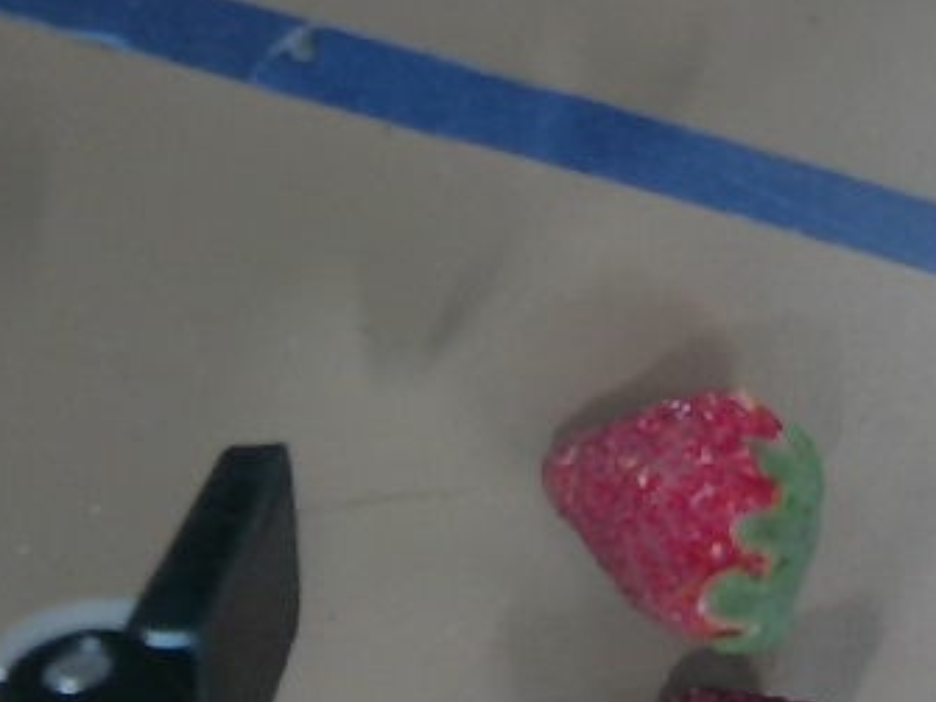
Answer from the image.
What's the minimum gripper opening that fits around the strawberry at x=694, y=493? Report lengths in mm. about 30 millimeters
How far is the strawberry at x=694, y=493 from where the picture was taken? Report lengths in mm. about 160 millimeters
